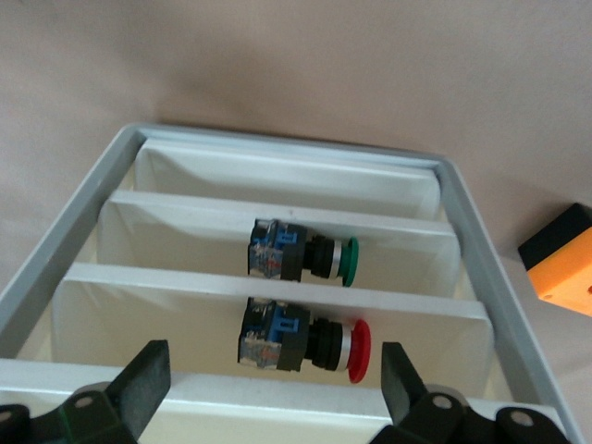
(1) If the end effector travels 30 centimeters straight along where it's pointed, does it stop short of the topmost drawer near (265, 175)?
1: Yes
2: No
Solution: 2
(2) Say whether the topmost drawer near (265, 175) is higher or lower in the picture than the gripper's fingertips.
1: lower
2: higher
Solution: 2
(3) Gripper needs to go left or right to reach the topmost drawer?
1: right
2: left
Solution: 2
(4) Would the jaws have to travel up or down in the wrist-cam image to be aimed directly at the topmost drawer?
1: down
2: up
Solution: 2
